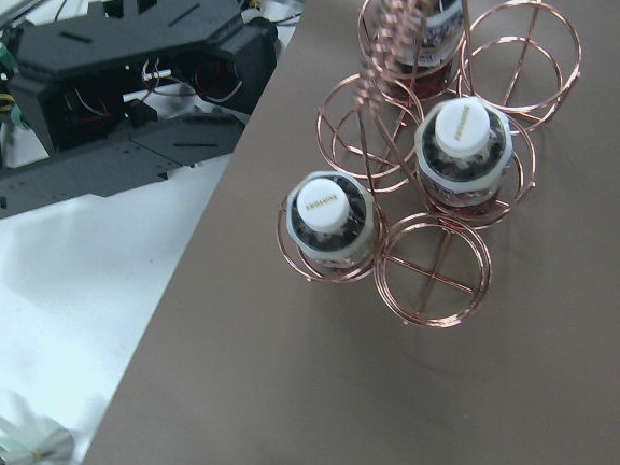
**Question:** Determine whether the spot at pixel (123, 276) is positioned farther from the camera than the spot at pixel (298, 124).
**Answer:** yes

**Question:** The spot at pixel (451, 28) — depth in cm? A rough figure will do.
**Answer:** 37

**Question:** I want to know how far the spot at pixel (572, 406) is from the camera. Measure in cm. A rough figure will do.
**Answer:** 45

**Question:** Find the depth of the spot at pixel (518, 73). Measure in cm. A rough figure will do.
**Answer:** 49

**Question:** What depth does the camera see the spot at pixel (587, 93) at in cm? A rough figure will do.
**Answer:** 47

